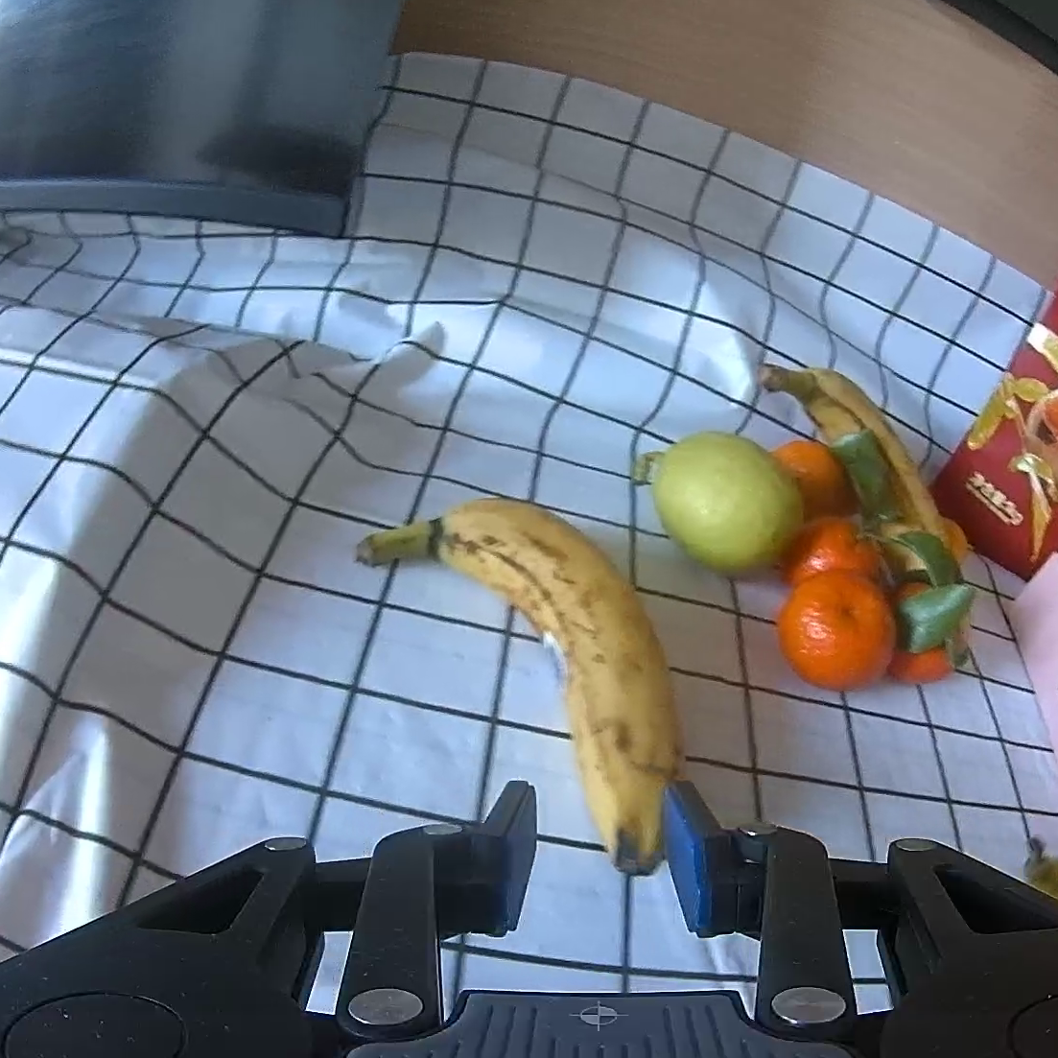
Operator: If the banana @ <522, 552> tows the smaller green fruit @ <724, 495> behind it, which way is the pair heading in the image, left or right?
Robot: Left.
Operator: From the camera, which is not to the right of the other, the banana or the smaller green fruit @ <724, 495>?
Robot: The banana.
